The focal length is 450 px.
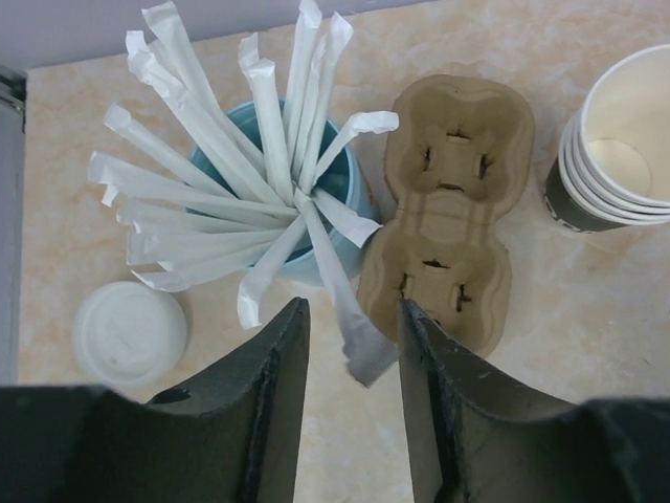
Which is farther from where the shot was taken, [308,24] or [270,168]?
[270,168]

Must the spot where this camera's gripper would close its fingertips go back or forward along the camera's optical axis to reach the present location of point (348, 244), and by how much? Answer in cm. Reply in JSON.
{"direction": "forward", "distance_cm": 15.2}

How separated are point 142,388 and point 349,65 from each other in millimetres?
363

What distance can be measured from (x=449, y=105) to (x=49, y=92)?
1.413ft

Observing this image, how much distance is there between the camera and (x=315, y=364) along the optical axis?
0.402m

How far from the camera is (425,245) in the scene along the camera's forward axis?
341mm

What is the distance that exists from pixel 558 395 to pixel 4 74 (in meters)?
0.651

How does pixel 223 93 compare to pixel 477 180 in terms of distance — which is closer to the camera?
pixel 477 180

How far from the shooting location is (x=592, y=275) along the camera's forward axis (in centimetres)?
36.4

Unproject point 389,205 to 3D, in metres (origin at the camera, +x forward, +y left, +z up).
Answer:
(0.405, -0.050, 0.041)

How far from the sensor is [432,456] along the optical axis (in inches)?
3.27

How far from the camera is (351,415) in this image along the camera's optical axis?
39.0 centimetres

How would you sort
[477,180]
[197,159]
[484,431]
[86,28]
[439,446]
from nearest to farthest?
[484,431]
[439,446]
[197,159]
[477,180]
[86,28]

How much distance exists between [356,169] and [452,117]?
13.0 centimetres

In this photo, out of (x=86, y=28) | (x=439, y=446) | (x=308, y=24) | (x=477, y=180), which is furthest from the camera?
(x=86, y=28)

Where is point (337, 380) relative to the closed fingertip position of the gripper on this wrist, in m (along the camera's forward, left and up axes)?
(0.247, 0.003, -0.094)

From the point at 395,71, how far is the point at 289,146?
0.655 feet

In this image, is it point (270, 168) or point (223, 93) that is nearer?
point (270, 168)

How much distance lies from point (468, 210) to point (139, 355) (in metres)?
0.301

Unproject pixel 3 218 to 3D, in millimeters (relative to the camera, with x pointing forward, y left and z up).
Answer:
(522, 374, 37)

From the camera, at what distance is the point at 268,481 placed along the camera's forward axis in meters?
0.081

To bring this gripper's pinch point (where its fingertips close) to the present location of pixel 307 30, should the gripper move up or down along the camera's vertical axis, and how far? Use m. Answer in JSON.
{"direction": "up", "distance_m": 0.123}

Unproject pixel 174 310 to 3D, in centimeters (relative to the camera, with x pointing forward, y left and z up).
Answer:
(41.0, 14.4, -5.3)

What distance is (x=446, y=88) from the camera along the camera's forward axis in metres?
0.337

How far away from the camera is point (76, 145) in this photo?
48.3 centimetres

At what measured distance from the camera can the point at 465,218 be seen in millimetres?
321

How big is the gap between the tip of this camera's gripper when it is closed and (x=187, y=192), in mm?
151
